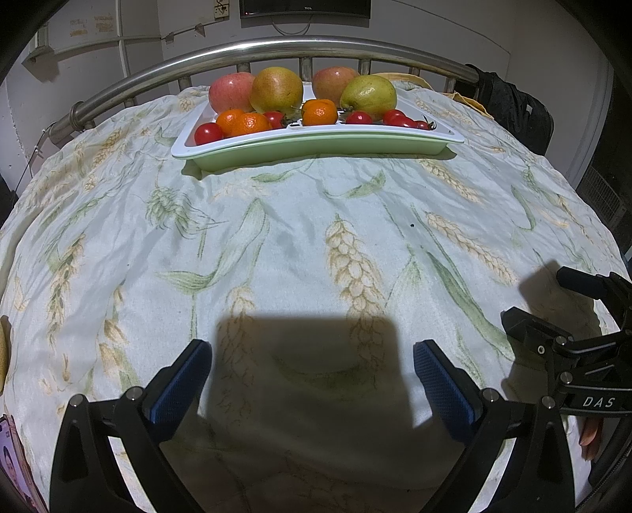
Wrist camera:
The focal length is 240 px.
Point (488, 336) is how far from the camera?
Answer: Approximately 4.3 inches
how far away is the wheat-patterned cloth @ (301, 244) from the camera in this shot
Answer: Approximately 5.5 inches
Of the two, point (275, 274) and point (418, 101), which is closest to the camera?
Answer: Point (275, 274)
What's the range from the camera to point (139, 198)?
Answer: Approximately 6.9 inches
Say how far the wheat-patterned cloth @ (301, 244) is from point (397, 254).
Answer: Approximately 2.3 inches
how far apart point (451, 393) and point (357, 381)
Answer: Approximately 1.6 inches
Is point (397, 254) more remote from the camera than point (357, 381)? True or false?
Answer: True
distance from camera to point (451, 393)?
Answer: Approximately 2.6 inches
